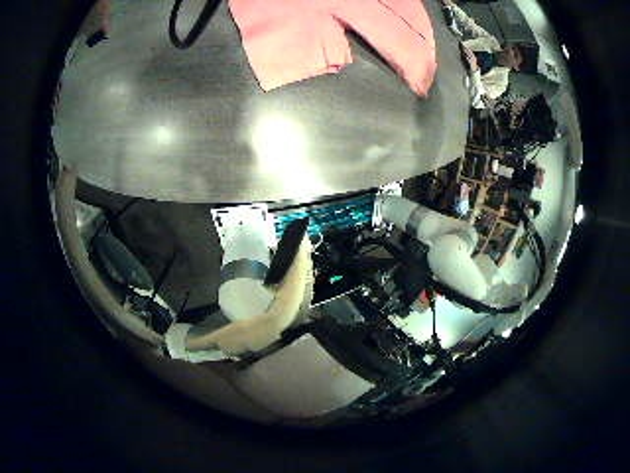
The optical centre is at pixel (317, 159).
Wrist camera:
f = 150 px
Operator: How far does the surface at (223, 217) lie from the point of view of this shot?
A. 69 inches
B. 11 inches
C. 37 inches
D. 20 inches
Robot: B
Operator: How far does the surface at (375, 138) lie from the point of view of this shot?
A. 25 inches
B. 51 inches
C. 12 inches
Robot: C
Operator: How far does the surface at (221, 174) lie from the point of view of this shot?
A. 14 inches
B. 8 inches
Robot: B
